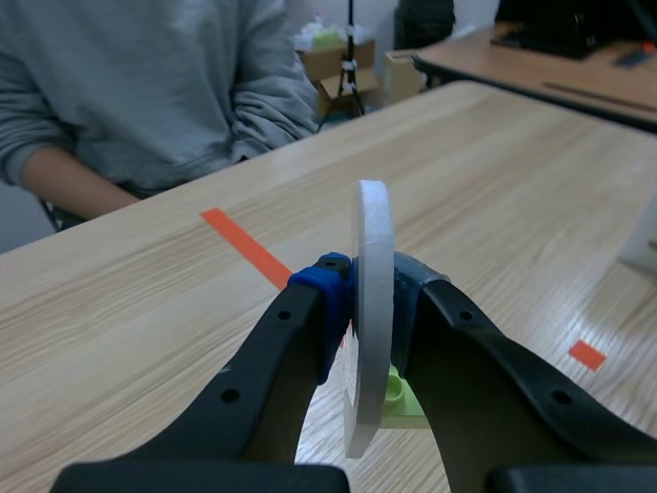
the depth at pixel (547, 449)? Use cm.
7.6 cm
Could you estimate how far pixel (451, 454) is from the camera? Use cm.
11.5 cm
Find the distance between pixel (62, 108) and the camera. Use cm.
52.1 cm
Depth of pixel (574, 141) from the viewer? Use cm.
52.8 cm
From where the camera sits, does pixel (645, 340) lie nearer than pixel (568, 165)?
yep
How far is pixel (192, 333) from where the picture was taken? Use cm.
29.7 cm
